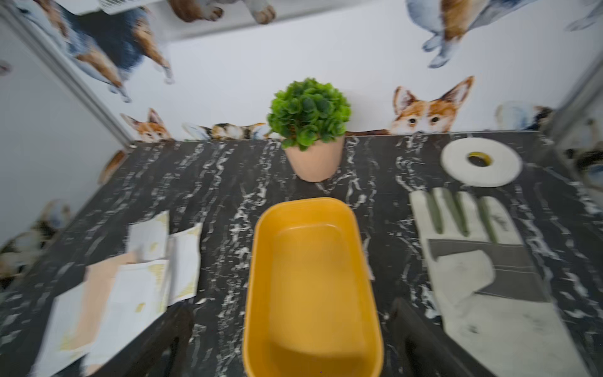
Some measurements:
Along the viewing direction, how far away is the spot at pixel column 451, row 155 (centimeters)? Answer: 43.6cm
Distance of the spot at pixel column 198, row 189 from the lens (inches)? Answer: 20.9in
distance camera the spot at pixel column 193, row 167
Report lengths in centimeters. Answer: 58.7cm
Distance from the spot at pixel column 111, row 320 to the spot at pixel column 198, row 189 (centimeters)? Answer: 28.0cm
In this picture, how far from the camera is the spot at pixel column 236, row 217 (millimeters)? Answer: 455mm
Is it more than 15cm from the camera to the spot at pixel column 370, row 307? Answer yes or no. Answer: yes
